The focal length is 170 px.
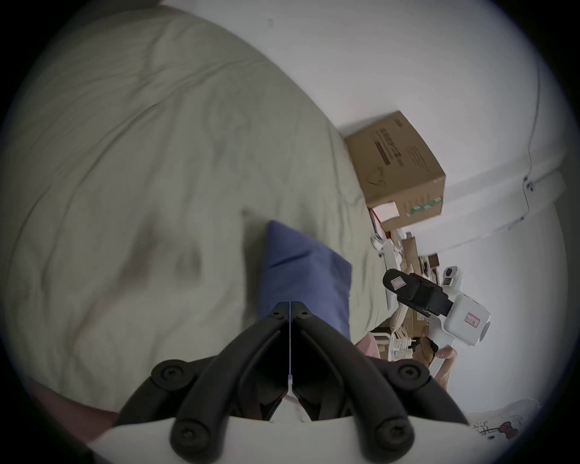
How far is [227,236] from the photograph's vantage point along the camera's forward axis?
0.599ft

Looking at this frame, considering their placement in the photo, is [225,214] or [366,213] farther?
[366,213]

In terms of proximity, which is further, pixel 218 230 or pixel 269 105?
pixel 269 105

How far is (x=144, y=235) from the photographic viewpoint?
0.113 meters

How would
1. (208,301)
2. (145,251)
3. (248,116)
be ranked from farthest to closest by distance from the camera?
1. (248,116)
2. (208,301)
3. (145,251)

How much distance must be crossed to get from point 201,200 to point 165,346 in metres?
0.147

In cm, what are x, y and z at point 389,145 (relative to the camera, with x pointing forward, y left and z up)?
(87.3, -62.3, 54.6)

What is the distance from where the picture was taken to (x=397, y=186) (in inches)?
31.41

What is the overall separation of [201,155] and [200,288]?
15.4 cm

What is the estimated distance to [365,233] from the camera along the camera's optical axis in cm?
66.3

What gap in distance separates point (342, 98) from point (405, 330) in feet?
6.636

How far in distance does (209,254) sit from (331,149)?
0.686 meters

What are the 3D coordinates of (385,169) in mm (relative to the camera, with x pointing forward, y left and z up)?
(866, -553, 370)

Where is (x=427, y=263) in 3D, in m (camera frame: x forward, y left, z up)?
(2.149, -2.188, -0.495)

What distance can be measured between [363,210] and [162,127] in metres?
0.795

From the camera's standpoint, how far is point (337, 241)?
0.409m

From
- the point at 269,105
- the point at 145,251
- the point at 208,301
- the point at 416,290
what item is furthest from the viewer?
the point at 269,105

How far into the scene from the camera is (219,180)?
19.4cm

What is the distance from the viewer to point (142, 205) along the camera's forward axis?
116mm

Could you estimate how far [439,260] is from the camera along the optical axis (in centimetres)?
224.2

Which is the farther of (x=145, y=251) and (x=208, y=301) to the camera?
(x=208, y=301)

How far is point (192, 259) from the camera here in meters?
0.143

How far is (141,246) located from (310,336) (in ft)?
0.470
